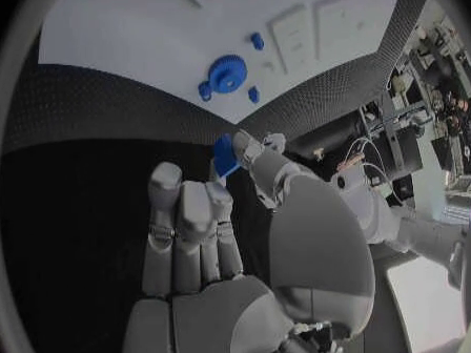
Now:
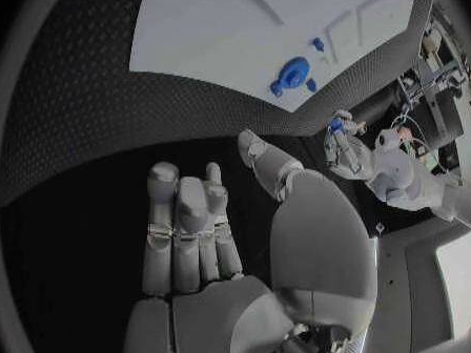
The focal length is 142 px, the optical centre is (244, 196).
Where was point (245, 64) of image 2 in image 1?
[160, 57]
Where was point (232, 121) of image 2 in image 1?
[159, 124]
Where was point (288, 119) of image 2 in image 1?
[231, 131]
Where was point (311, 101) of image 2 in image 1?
[256, 115]
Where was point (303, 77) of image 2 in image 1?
[239, 81]
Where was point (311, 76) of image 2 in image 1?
[251, 83]
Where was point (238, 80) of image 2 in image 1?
[153, 76]
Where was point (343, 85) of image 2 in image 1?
[296, 104]
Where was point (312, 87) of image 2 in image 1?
[254, 98]
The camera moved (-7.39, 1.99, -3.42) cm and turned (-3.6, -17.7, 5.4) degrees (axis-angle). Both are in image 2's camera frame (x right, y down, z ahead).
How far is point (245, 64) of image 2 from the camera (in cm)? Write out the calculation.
Same point in image 1: (160, 57)
Lens distortion: too large to triangulate
Depth ≈ 17.1 cm
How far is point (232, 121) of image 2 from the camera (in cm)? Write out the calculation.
Same point in image 1: (159, 124)
Lens distortion: too large to triangulate
Depth ≈ 30.6 cm
